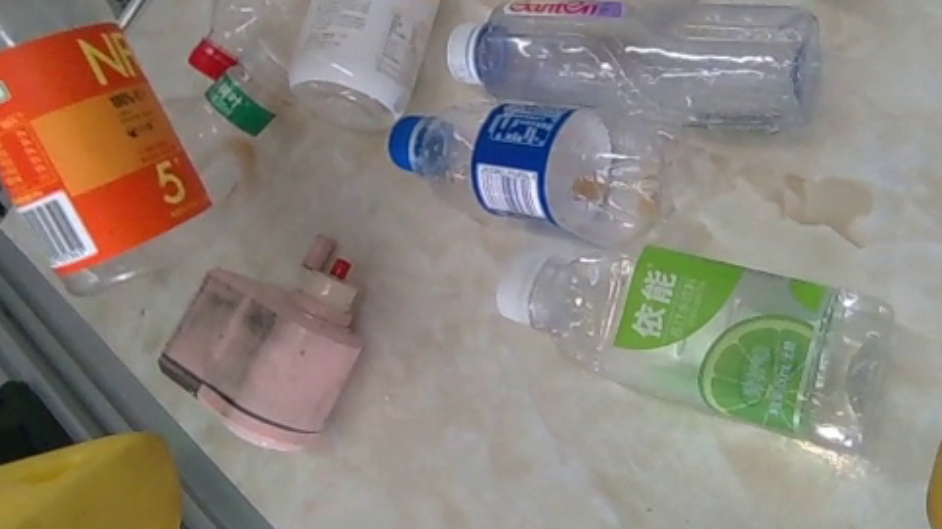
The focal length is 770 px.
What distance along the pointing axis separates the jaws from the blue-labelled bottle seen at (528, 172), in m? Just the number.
0.236
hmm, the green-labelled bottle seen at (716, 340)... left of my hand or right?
right
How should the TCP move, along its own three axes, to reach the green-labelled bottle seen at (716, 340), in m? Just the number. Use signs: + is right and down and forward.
(0.061, 0.103, 0.161)
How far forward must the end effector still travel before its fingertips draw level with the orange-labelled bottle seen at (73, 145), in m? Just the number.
0.166
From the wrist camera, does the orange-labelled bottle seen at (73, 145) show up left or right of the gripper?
left
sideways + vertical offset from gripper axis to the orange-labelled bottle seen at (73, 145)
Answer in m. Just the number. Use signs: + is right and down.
(-0.159, 0.027)
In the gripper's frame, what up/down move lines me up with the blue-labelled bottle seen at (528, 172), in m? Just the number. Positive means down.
0.070
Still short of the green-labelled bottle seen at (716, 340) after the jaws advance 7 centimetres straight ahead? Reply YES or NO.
YES
